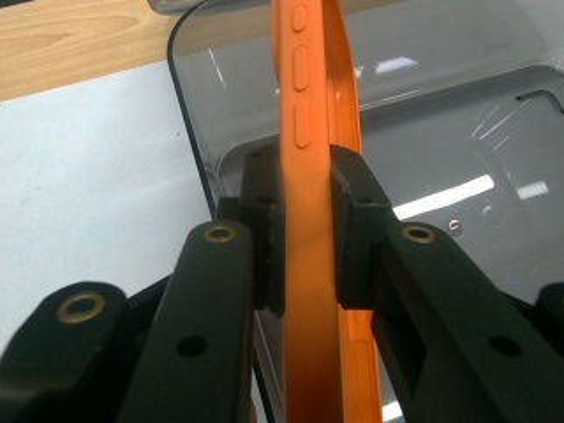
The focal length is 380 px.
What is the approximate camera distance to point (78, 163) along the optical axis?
209 millimetres

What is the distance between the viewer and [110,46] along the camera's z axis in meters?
0.258

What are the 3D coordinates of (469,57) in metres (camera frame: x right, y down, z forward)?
(0.116, -0.095, 0.237)

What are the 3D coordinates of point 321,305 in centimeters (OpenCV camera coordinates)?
(0.9, 2.1, 8.6)

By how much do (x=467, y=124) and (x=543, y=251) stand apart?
79 millimetres

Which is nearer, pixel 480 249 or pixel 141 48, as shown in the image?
pixel 480 249

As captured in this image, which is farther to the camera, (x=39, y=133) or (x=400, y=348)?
(x=39, y=133)

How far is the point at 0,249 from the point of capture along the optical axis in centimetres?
19.2

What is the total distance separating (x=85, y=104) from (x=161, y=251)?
0.337 ft

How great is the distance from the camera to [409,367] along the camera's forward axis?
0.071m

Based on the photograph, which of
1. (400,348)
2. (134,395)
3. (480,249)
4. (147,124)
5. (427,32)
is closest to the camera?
(134,395)

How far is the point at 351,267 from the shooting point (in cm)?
8.5

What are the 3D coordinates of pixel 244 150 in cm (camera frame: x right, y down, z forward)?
(-2.1, -3.4, 21.3)

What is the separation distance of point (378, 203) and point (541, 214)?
0.170 m

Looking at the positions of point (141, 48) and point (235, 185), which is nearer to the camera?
point (235, 185)

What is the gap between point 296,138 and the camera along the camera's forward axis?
0.097 meters

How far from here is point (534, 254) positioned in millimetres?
199

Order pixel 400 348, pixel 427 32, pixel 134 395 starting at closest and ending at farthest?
pixel 134 395 → pixel 400 348 → pixel 427 32

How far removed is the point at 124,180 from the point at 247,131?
0.074 meters

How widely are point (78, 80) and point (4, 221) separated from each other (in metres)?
0.106

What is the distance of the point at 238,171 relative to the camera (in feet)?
0.684

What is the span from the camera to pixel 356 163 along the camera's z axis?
4.03 inches

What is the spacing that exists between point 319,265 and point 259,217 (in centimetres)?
1.8
